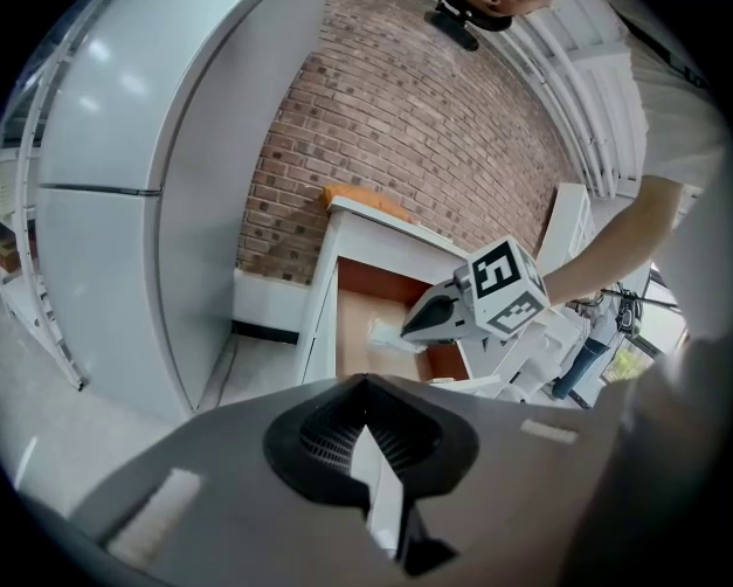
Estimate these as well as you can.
Is the drawer seen at (346, 325) more in the foreground than the packet seen at (384, 333)?
No

Of the two, the surface at (444, 323) and the surface at (288, 338), which one is farther back?
The surface at (288, 338)

Checking: how far is the surface at (343, 216) from my camera right now in centimetres? Roughly is fine. Write numbers in words.
Twenty-eight centimetres

Let me check the distance from the drawer seen at (346, 325) to the packet seen at (384, 333). In centimetres, please. Roughly is fine. Write numbers in words.
Fourteen centimetres

which one closer to camera, the surface at (313, 143) or the surface at (284, 364)?
The surface at (313, 143)

What's the distance from my viewpoint to the surface at (408, 243) in centimetres? Roughly is fine. Write numbers in words.
Thirty-three centimetres

Camera distance of the surface at (421, 257) in centimetres? Roughly is fine. Write numbers in words.
Thirty-five centimetres

